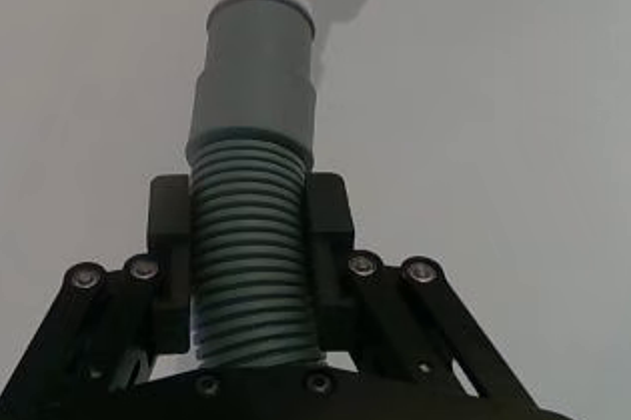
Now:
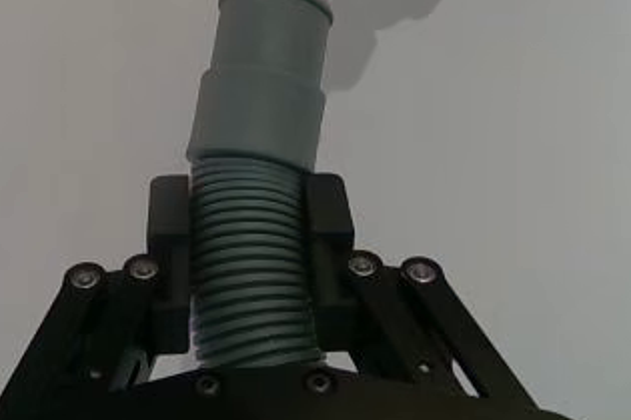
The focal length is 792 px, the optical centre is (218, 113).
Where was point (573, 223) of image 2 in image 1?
[558, 209]
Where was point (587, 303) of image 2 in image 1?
[566, 286]
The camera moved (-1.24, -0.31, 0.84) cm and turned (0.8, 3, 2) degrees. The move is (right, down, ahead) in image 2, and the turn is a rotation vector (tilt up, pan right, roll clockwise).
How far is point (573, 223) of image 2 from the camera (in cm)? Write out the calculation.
Match in image 1: (558, 209)
Lens distortion: small
With the camera's turn undone = (558, 209) rotated by (-0.8, -3, -2) degrees = (514, 207)
Disparity in x = 514 − 573 = -59 px
Pixels from centre = 514 − 218 = 296 px
Depth = (focal length × move right − pixels from centre × move ahead) ÷ disparity = (792 × (-1.24) − 296 × 0.84) ÷ (-59) = (-982.08 − 248.64) ÷ (-59) = -1230.72 ÷ (-59) = 20.9 cm
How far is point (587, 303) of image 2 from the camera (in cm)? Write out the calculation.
Match in image 1: (566, 286)
Lens distortion: small
With the camera's turn undone = (566, 286) rotated by (-0.8, -3, -2) degrees = (524, 282)
Disparity in x = 524 − 587 = -63 px
Pixels from centre = 524 − 218 = 306 px
Depth = (focal length × move right − pixels from centre × move ahead) ÷ disparity = (792 × (-1.24) − 306 × 0.84) ÷ (-63) = (-982.08 − 257.04) ÷ (-63) = -1239.12 ÷ (-63) = 19.7 cm
